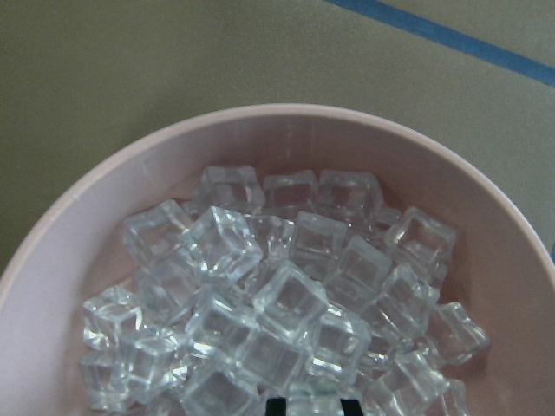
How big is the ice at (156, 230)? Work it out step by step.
Real size ≈ 2.8 cm
Opposite edges: (126, 248), (185, 214)
Size in the image = sqrt((185 - 126)^2 + (248 - 214)^2) = 68 px
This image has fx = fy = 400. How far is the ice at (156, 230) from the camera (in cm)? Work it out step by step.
Distance = focal length * real size / size in the image = 400 * 2.8 / 68 = 16.5 cm
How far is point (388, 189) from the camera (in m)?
0.172
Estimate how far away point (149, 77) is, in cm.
21.7
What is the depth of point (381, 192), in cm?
17.4
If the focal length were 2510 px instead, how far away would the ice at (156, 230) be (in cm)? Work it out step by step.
Distance = focal length * real size / size in the image = 2510 * 2.8 / 68 = 103.4 cm
